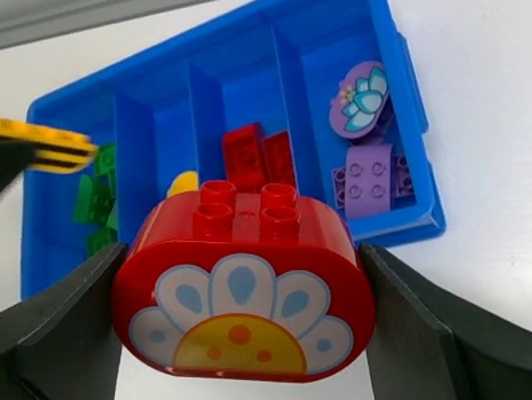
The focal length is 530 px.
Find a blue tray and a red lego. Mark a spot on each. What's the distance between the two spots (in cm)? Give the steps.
Blue tray: at (280, 72), depth ≈ 40.9 cm
Red lego: at (238, 284), depth ≈ 11.7 cm
Difference across the image ≈ 10.9 cm
Depth difference = 40.9 - 11.7 = 29.2 cm
Straight-line distance = sqrt(difference across the image^2 + depth difference^2) = sqrt(10.9^2 + 29.2^2) = 31.2 cm
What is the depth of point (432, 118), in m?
0.407
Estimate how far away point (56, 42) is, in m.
0.651
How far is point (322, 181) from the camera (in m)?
0.424
